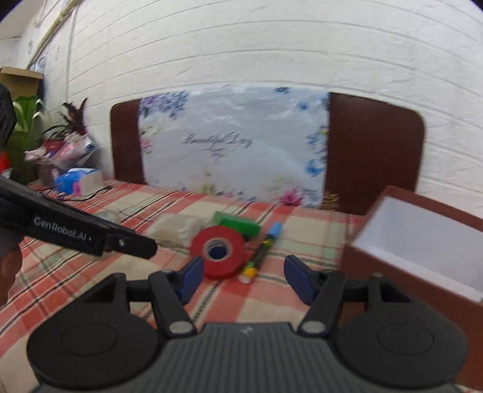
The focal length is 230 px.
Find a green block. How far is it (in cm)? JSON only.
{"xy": [238, 225], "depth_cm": 31.6}
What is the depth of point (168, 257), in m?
0.298
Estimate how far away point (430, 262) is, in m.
0.229
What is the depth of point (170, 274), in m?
0.098
